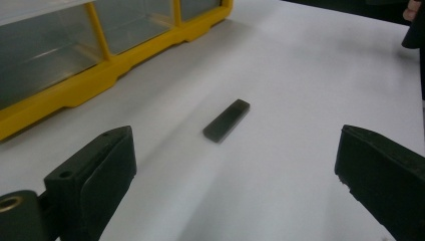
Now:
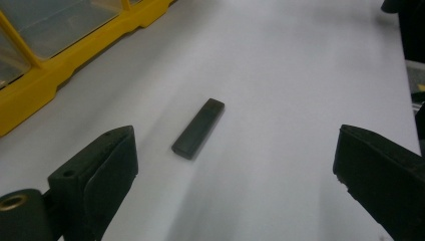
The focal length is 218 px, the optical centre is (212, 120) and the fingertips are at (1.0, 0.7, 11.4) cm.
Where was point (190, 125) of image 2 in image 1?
[220, 116]
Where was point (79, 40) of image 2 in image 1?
[139, 44]
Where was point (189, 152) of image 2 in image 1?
[217, 136]
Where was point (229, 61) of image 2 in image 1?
[257, 73]
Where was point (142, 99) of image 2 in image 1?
[182, 94]
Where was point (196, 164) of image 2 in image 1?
[222, 147]
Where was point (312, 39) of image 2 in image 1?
[333, 64]
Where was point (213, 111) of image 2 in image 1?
[239, 109]
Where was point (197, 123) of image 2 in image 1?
[225, 116]
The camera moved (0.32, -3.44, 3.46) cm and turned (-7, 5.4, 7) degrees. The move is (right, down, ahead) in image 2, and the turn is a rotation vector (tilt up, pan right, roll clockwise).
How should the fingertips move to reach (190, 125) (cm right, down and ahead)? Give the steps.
Match in image 1: (220, 116)
Lens distortion: small
With the camera's turn undone = (220, 116) rotated by (7, -5.4, -7) degrees = (197, 89)
Disparity in y = 89 − 125 = -36 px
Pixels from centre = 89 − 120 = -31 px
Depth = (focal length × move down − pixels from centre × move ahead) / disparity = (218 × (-3.44) − (-31) × 3.46) / (-36) = (-749.92 − (-107.26)) / (-36) = -642.66 / (-36) = 17.9 cm
Right of the camera = (x − centre x) × depth / focal length = (190 − 212) × 17.9 / 218 = -1.8 cm
Down from the camera = (y − centre y) × depth / focal length = (125 − 120) × 17.9 / 218 = 0.4 cm
Offset = (right, down, depth) − fingertips = (-1.8, 0.4, 17.9) − (1.0, 0.7, 11.4) = (-2.8, -0.3, 6.5) cm
Between the fingers? no
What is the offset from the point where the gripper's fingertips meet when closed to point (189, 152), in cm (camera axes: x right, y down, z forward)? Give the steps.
Match in image 1: (217, 136)
Lens distortion: small
With the camera's turn undone = (217, 136) rotated by (7, -5.4, -7) degrees = (197, 110)
Disparity in y = 110 − 152 = -42 px
Pixels from centre = 110 − 120 = -10 px
Depth = (focal length × move down − pixels from centre × move ahead) / disparity = (218 × (-3.44) − (-10) × 3.46) / (-42) = (-749.92 − (-34.6)) / (-42) = -715.32 / (-42) = 17.0 cm
Right of the camera = (x − centre x) × depth / focal length = (189 − 212) × 17.0 / 218 = -1.8 cm
Down from the camera = (y − centre y) × depth / focal length = (152 − 120) × 17.0 / 218 = 2.5 cm
Offset = (right, down, depth) − fingertips = (-1.8, 2.5, 17.0) − (1.0, 0.7, 11.4) = (-2.8, 1.8, 5.6) cm
Between the fingers? no
